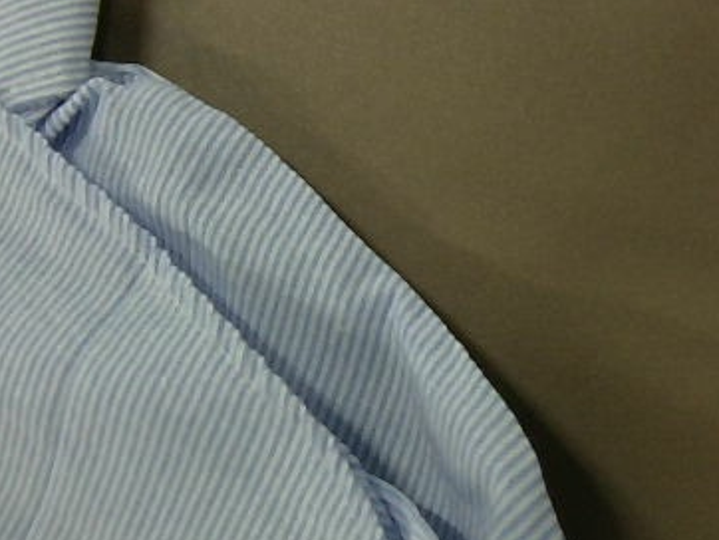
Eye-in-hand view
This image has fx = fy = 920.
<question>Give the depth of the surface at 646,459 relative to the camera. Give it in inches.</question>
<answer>7.1 inches</answer>
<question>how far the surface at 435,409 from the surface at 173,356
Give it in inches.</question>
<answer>2.3 inches</answer>
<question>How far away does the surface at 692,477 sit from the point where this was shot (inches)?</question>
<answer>6.9 inches</answer>
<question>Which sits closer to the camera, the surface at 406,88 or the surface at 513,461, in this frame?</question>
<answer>the surface at 513,461</answer>
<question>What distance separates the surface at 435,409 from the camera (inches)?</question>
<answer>7.0 inches</answer>
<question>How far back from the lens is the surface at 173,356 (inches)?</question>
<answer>7.7 inches</answer>
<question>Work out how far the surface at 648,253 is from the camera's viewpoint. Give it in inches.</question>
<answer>7.1 inches</answer>
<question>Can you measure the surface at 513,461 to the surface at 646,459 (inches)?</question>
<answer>1.3 inches</answer>
